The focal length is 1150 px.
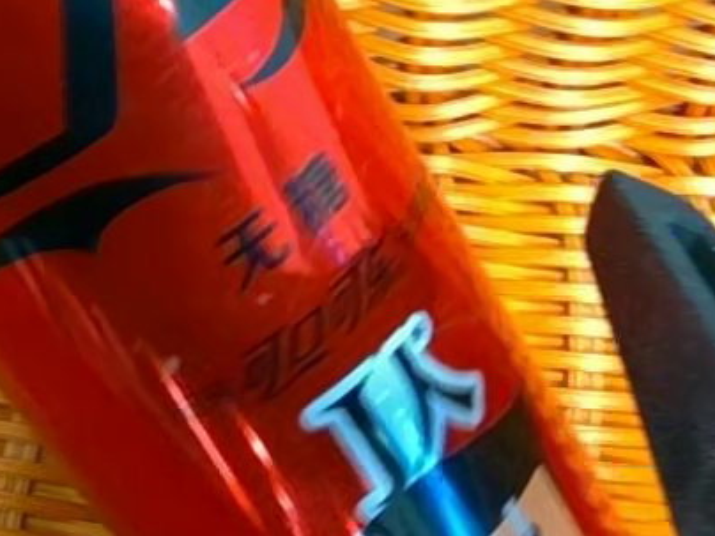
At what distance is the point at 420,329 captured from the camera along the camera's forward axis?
0.421 ft

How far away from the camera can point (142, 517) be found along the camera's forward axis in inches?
5.14

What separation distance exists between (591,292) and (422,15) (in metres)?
0.056

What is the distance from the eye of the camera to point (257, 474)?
126mm

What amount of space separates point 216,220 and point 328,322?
18mm

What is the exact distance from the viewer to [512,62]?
19.8 centimetres

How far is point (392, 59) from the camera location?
0.195 metres

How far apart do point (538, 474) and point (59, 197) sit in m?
0.066

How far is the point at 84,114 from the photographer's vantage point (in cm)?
10.5

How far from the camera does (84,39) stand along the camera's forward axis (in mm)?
103

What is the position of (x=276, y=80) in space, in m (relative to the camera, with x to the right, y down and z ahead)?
(-0.008, -0.018, 0.113)

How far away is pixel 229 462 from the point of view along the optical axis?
0.125m

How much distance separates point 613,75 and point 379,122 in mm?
87

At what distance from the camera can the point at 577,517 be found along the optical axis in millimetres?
144

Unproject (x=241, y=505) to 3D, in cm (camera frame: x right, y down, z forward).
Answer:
(-1.3, 2.6, 12.7)

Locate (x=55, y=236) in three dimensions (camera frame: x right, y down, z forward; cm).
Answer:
(-3.0, -0.3, 11.0)

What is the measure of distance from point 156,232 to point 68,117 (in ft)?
0.047
